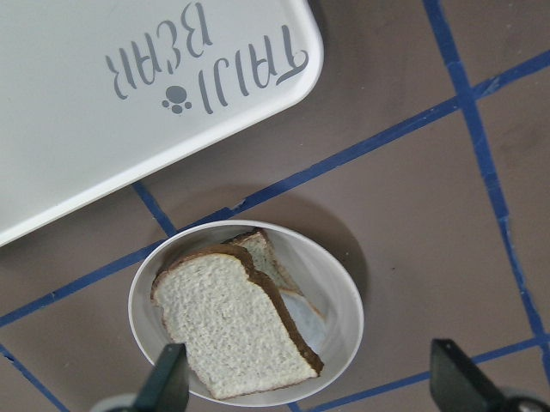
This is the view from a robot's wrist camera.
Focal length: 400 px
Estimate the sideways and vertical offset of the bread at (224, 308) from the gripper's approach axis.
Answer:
left 5.4 cm; down 4.1 cm
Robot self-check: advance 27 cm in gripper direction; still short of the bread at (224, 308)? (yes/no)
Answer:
no
